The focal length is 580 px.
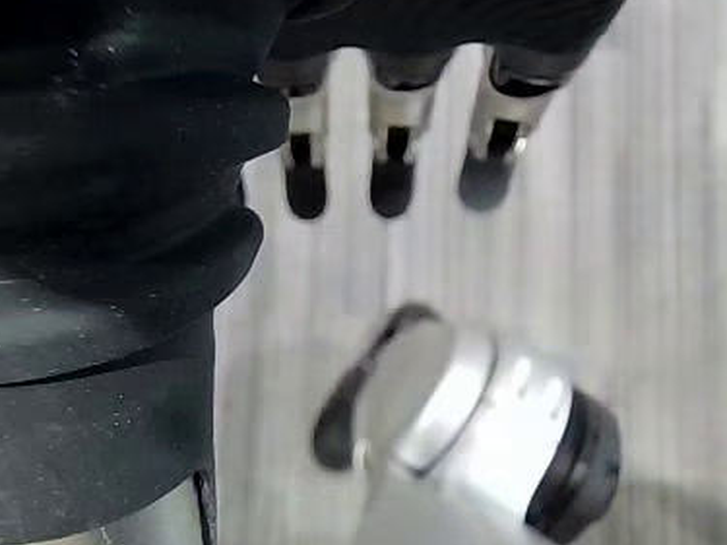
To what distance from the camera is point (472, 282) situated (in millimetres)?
603

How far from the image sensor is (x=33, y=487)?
70mm

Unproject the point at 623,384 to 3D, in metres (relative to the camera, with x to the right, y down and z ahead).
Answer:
(0.254, 0.111, 0.606)

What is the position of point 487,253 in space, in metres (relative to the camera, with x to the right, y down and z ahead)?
(0.124, -0.020, 0.606)

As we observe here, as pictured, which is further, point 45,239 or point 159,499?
point 159,499

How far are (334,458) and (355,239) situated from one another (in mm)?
222

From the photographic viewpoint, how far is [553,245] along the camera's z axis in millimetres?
608

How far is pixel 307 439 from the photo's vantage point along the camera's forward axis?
59.0cm

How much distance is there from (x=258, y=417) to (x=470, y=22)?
543 mm

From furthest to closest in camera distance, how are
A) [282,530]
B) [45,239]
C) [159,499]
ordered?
[282,530] > [159,499] > [45,239]

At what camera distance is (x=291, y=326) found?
596 millimetres

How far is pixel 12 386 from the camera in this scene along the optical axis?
6.1 centimetres

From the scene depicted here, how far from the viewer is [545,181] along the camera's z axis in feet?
2.006

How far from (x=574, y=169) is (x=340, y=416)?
1.123 ft

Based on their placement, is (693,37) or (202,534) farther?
(693,37)

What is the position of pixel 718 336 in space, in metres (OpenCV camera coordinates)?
(0.346, 0.063, 0.611)

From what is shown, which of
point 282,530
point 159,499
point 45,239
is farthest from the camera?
point 282,530

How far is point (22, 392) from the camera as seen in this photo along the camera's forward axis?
6.2 cm

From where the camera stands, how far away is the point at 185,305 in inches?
2.58

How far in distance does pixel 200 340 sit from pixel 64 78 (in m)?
0.037

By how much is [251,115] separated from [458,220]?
21.77 inches

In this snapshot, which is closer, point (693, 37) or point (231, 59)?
point (231, 59)
